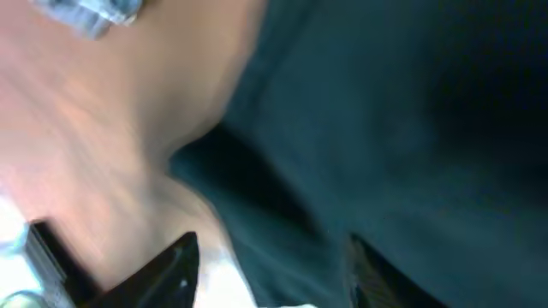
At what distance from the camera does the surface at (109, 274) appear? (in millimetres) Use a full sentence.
From where the picture was taken, the surface at (109, 274) is about 327 mm away.
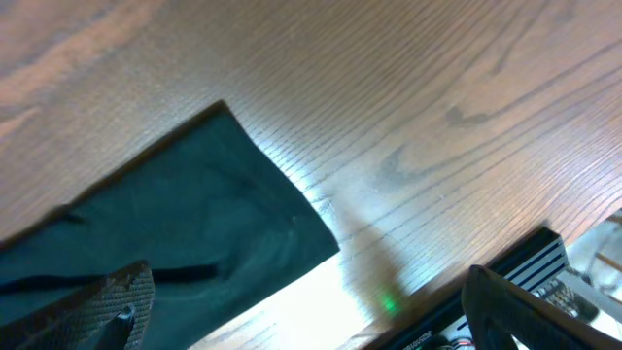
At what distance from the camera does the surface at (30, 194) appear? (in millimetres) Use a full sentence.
From where the picture was taken, the surface at (30, 194) is about 211 mm away.
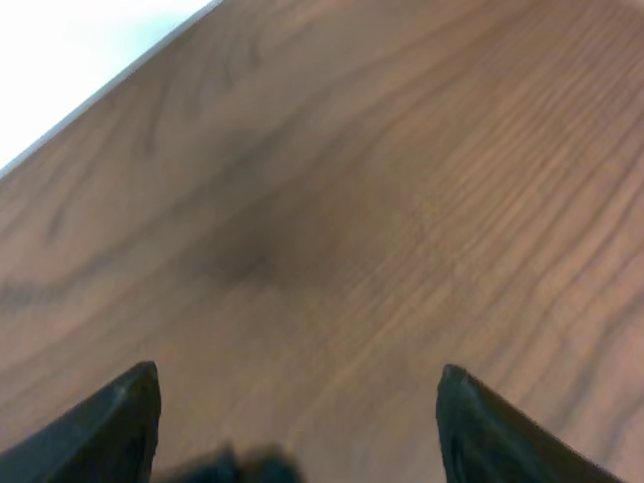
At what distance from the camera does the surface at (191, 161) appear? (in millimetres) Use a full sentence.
From where the picture was taken, the surface at (191, 161) is about 252 mm away.
